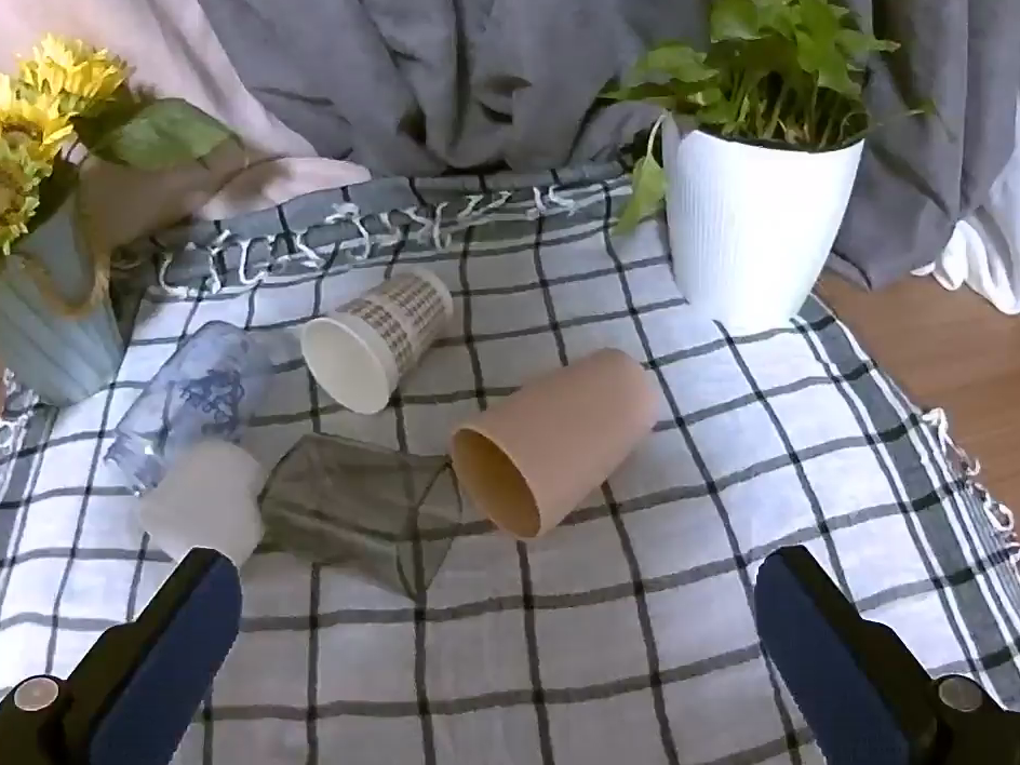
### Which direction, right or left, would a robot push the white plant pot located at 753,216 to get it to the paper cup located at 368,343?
left

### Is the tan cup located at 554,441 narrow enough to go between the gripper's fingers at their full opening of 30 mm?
no

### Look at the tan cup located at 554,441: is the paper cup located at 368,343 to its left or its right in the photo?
left

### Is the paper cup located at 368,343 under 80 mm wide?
yes

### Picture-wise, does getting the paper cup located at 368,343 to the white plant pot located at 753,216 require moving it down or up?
up

